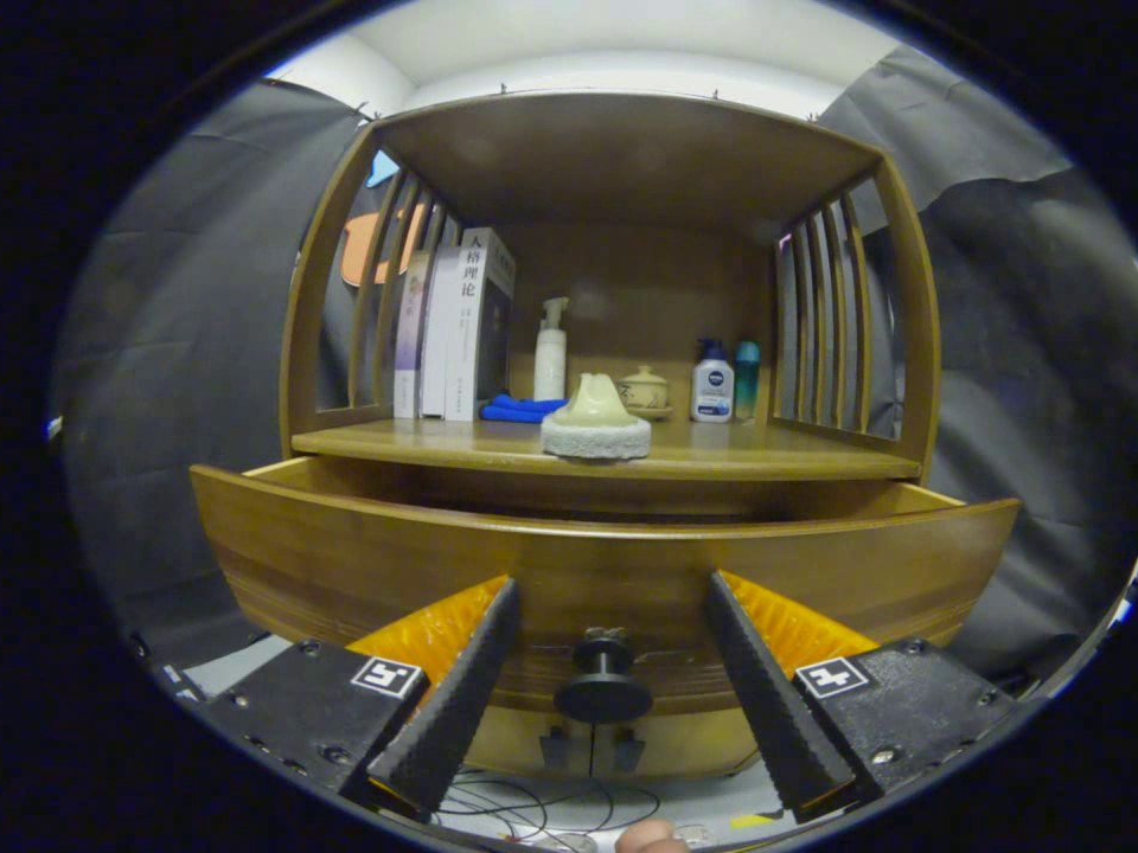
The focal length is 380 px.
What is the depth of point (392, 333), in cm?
38.8
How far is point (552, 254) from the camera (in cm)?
54.6
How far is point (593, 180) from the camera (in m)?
0.39
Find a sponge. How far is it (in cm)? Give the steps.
Position in the image: (590, 430)
Endpoints: (547, 416), (633, 416)
Size in the image = 633 - 547 = 86 px
Physical size ≈ 5.6 cm
Depth = focal length * physical size / size in the image = 380 * 5.6 / 86 = 24.7 cm
